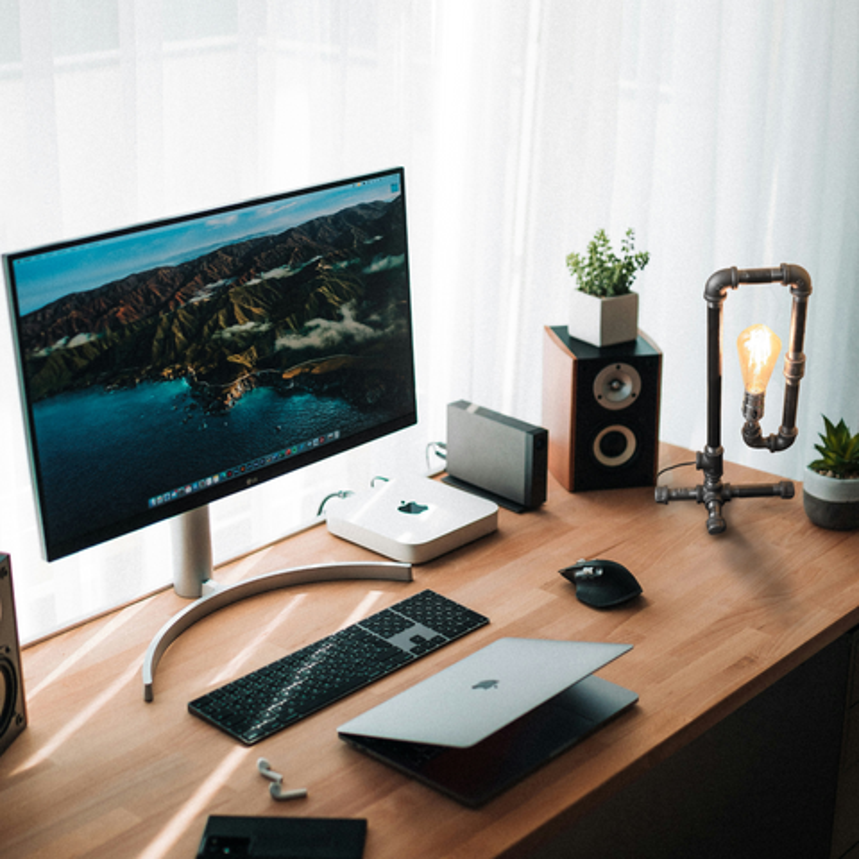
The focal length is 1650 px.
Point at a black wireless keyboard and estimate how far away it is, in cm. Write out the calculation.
Location: (335, 666)
Edges: (206, 720), (467, 609)
Size in pixels = √((467 − 206)² + (720 − 609)²) = 284 px
Real size ≈ 35.4 cm
Depth = focal length × real size / size in pixels = 1650 × 35.4 / 284 = 205.7 cm
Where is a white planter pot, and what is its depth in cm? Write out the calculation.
Location: (603, 319)
Edges: (569, 317), (637, 319)
Size in pixels = √((637 − 569)² + (319 − 317)²) = 68 px
Real size ≈ 10.5 cm
Depth = focal length × real size / size in pixels = 1650 × 10.5 / 68 = 254.8 cm
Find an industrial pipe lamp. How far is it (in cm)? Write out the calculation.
Location: (754, 383)
Edges: (714, 530), (772, 269)
Size in pixels = √((772 − 714)² + (530 − 269)²) = 267 px
Real size ≈ 39.4 cm
Depth = focal length × real size / size in pixels = 1650 × 39.4 / 267 = 243.5 cm
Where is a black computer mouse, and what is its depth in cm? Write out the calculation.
Location: (602, 582)
Edges: (561, 571), (639, 593)
Size in pixels = √((639 − 561)² + (593 − 571)²) = 81 px
Real size ≈ 10.9 cm
Depth = focal length × real size / size in pixels = 1650 × 10.9 / 81 = 222.0 cm
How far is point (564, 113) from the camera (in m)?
3.198
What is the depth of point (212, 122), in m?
2.595
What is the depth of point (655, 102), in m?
3.355
